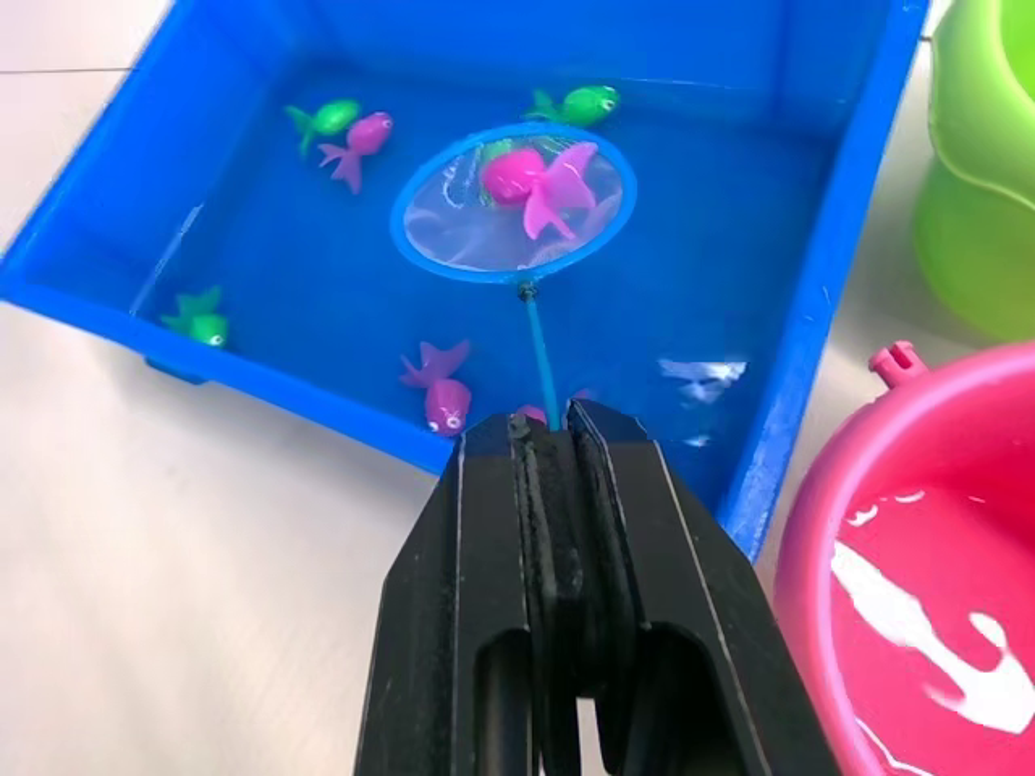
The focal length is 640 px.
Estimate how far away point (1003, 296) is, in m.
0.182
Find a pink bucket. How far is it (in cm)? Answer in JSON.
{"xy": [908, 573], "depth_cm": 18.3}
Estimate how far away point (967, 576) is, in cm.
17.9
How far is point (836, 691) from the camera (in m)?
0.110
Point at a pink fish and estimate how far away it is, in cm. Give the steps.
Location: (515, 178)
Edge pixels: (487, 190), (591, 190)
Apparent span = 591 - 487 = 104 px
Physical span ~ 3.2 cm
Distance = focal length * physical span / apparent span = 640 * 3.2 / 104 = 19.7 cm
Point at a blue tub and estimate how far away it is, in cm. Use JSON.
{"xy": [749, 125], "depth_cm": 23.7}
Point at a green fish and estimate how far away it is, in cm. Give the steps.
Location: (587, 105)
Edge pixels: (534, 106), (615, 106)
Apparent span = 615 - 534 = 81 px
Physical span ~ 3.4 cm
Distance = focal length * physical span / apparent span = 640 * 3.4 / 81 = 26.9 cm
